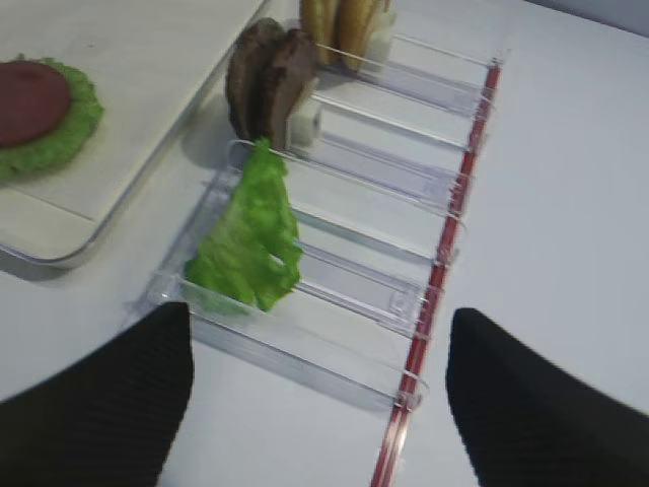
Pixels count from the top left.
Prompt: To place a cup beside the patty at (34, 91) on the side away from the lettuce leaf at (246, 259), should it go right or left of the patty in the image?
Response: Left

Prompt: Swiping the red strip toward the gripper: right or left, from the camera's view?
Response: Left

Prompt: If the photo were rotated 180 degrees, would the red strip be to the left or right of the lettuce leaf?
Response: Left

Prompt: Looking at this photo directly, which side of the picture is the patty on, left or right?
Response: Left

